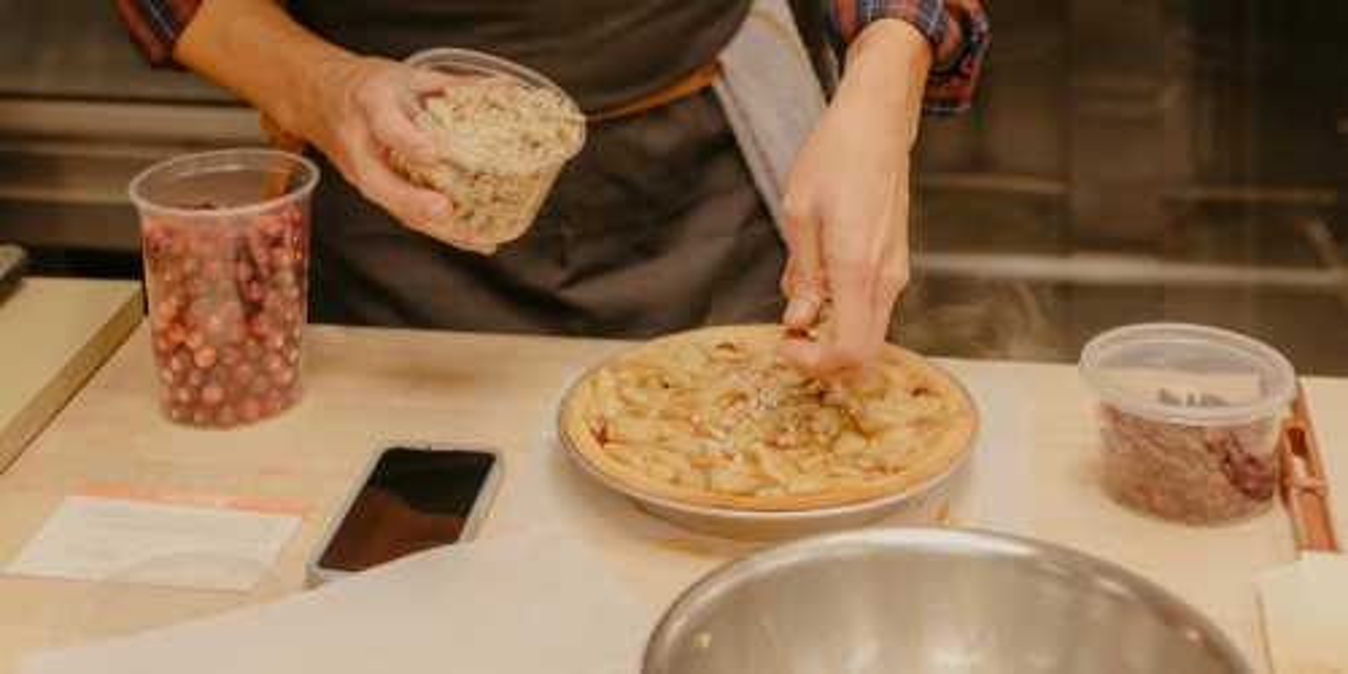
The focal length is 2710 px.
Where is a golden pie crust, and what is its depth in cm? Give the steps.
Position in the image: (761, 424)
Edge pixels: (562, 413), (971, 435)
Size in the image = sqrt((971 - 562)**2 + (435 - 413)**2) = 410 px
Actual size ~ 22.2 cm
Depth = focal length * actual size / size in the image = 2710 * 22.2 / 410 = 146.7 cm
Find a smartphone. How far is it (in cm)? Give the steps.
Position in the image: (408, 508)
Edge pixels: (311, 562), (500, 454)
Size in the image = sqrt((500 - 311)**2 + (562 - 454)**2) = 218 px
Actual size ~ 11.5 cm
Depth = focal length * actual size / size in the image = 2710 * 11.5 / 218 = 143.0 cm
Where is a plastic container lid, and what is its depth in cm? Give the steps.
Position in the image: (1187, 373)
Edge pixels: (1082, 362), (1295, 386)
Size in the image = sqrt((1295 - 1082)**2 + (386 - 362)**2) = 214 px
Actual size ~ 11.9 cm
Depth = focal length * actual size / size in the image = 2710 * 11.9 / 214 = 150.7 cm
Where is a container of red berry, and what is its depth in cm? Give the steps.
Position in the image: (227, 281)
Edge pixels: (225, 427), (227, 152)
Size in the image = sqrt((227 - 225)**2 + (427 - 152)**2) = 275 px
Actual size ~ 15.6 cm
Depth = focal length * actual size / size in the image = 2710 * 15.6 / 275 = 153.7 cm
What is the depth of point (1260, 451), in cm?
141.9
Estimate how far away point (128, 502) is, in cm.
148.1
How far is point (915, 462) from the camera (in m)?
1.416
